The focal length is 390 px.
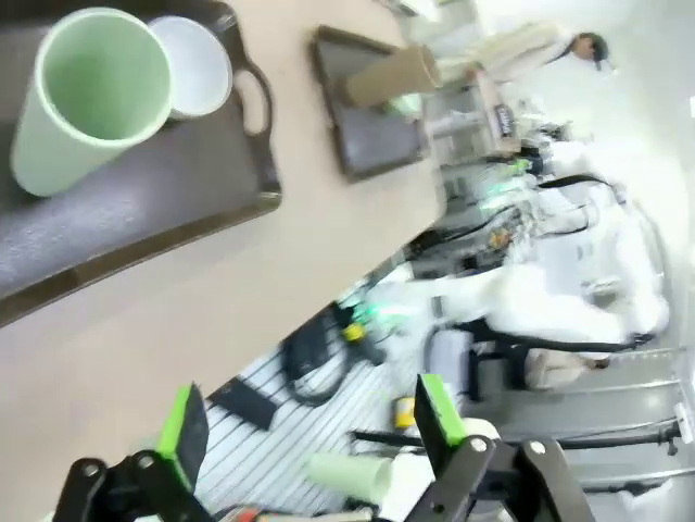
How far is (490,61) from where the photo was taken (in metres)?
2.233

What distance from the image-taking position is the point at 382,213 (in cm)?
76.2

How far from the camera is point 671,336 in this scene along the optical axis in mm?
3218

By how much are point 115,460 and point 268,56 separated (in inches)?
21.50

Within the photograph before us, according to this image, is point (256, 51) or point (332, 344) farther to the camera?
point (332, 344)

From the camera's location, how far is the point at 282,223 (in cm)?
52.5

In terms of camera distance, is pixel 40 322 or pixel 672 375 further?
pixel 672 375

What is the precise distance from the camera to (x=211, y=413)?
558 mm

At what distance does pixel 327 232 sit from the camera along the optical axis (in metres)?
0.608

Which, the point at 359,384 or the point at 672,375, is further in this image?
the point at 672,375

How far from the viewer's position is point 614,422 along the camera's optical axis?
112.96 inches

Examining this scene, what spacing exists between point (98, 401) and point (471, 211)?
2.326m

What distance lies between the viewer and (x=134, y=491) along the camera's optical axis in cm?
8.3

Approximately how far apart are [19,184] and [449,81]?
2.881m

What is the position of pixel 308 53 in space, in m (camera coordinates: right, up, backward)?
(-0.051, 0.361, -0.594)

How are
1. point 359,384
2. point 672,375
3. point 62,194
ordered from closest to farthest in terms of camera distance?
point 62,194
point 359,384
point 672,375

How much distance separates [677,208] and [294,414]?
4.376 meters

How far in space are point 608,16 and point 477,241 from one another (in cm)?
318.8

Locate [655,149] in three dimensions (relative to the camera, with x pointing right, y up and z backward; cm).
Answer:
(339.8, 128.8, -311.6)

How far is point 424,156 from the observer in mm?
912

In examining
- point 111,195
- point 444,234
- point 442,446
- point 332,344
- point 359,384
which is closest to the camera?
point 442,446

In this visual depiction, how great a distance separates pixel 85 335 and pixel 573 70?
4.852 m

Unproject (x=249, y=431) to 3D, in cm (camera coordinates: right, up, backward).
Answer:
(-15.3, -27.4, -62.1)
